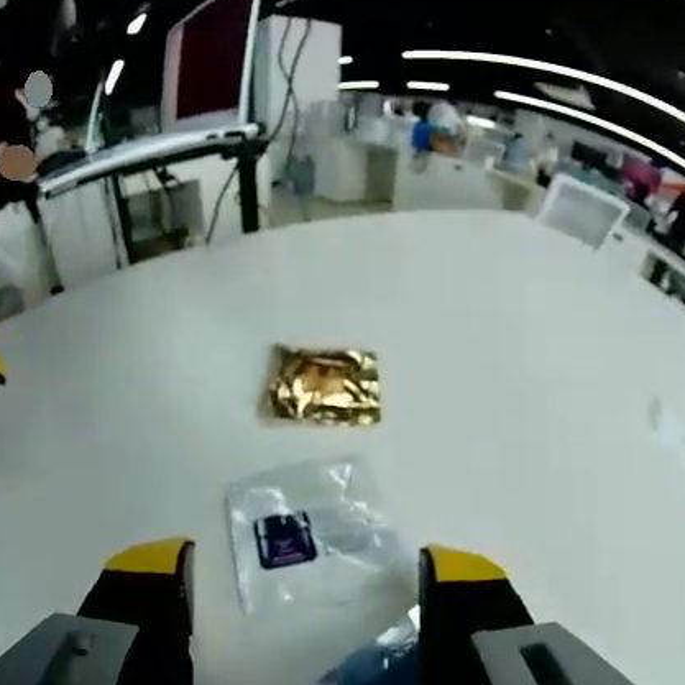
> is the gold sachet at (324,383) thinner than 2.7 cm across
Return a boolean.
false
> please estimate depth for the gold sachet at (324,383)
Somewhere near 7.7 in.
